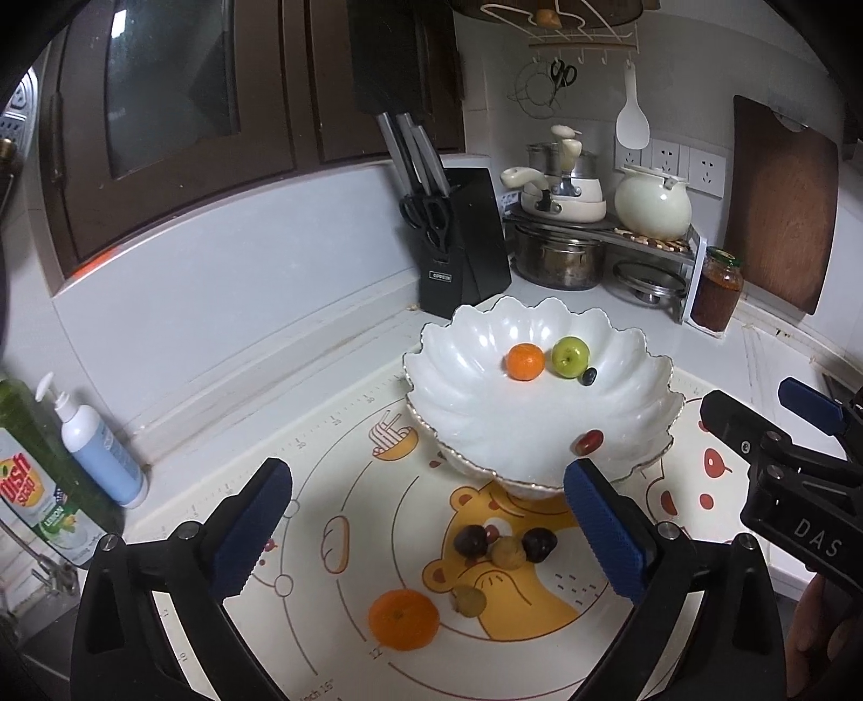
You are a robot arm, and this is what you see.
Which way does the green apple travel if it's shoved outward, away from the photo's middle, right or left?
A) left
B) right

B

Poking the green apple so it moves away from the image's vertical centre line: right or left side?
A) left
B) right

A

